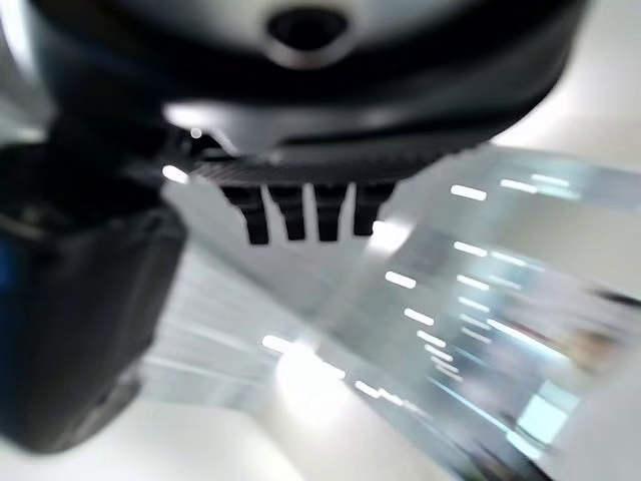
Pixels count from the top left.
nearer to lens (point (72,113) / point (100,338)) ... point (72,113)
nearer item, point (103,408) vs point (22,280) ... point (22,280)
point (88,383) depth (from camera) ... 4.2 inches
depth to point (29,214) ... 2.5 inches
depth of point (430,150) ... 2.5 inches
